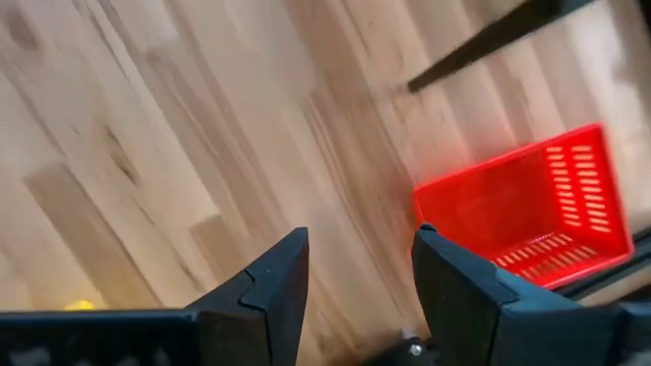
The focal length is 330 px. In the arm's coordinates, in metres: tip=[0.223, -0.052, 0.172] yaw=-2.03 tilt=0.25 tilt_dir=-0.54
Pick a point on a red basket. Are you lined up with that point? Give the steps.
Red basket: at (527, 207)
Spot straight below the gripper: (338, 182)
Error right in the picture: about 0.179 m
Error up in the picture: about -0.025 m
Picture right, in the arm's axes = (cos(yaw), sin(yaw)) = (cos(-2.03), sin(-2.03)) = (-0.443, -0.896)
Picture up, in the arm's axes = (-sin(yaw), cos(yaw)) = (0.896, -0.443)
Move = error right * picture right + error up * picture up = 0.179 * (-0.443, -0.896) + (-0.025) * (0.896, -0.443) = (-0.102, -0.149) m
Goal = tip + move = (0.223, -0.052) + (-0.102, -0.149) = (0.121, -0.201) m
Length of the move = sqrt((-0.102)^2 + (-0.149)^2) = 0.181 m
Lined up (within 0.02 m)? 0.181 >= 0.02, so no
